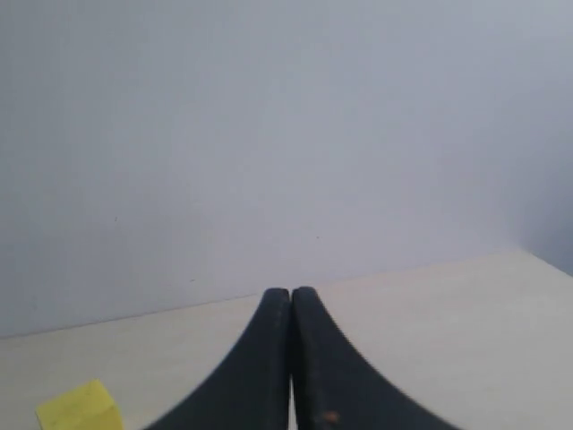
depth reading for the surface at (153, 215) (inches) = 27
the surface at (378, 302) range from camera (inches) = 25
the surface at (533, 250) depth estimate (inches) = 29
distance camera to the surface at (431, 265) (inches) = 29
